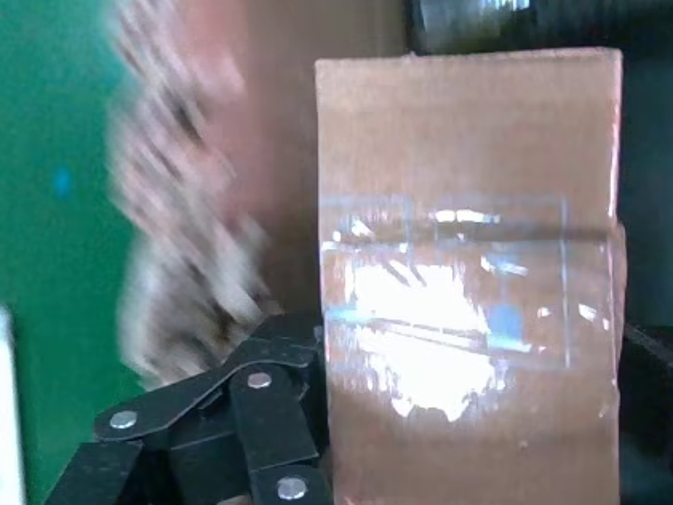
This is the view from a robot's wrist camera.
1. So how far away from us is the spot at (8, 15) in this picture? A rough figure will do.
Around 373 millimeters
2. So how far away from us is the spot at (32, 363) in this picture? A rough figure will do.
Around 370 millimeters
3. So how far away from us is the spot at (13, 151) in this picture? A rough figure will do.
Around 375 millimeters
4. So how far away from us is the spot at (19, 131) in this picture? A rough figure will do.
Around 375 millimeters
